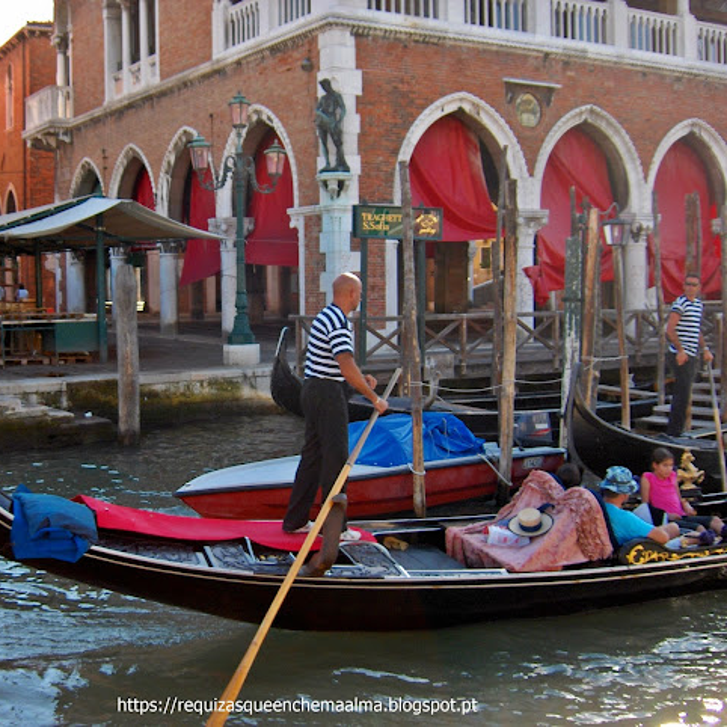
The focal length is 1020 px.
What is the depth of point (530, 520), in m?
4.635
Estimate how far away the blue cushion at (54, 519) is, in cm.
372.5
